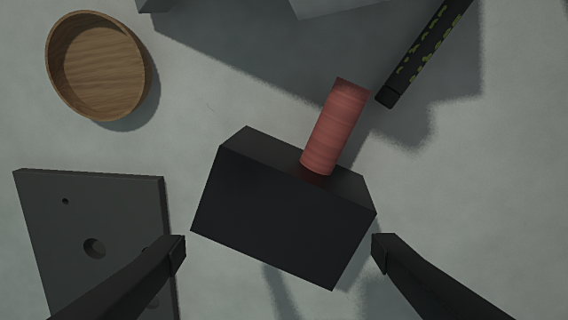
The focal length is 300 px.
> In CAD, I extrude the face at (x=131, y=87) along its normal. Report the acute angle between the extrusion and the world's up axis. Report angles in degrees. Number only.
0
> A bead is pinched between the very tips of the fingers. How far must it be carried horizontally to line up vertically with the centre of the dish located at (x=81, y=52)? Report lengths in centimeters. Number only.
15
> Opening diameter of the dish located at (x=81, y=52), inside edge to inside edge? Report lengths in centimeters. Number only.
7
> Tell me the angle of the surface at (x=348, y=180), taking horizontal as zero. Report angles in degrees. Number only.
90
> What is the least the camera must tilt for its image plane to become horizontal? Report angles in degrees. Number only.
18
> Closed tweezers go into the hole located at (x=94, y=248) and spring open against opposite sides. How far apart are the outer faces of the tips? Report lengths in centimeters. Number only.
2
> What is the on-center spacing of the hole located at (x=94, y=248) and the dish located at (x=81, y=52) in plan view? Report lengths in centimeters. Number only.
15
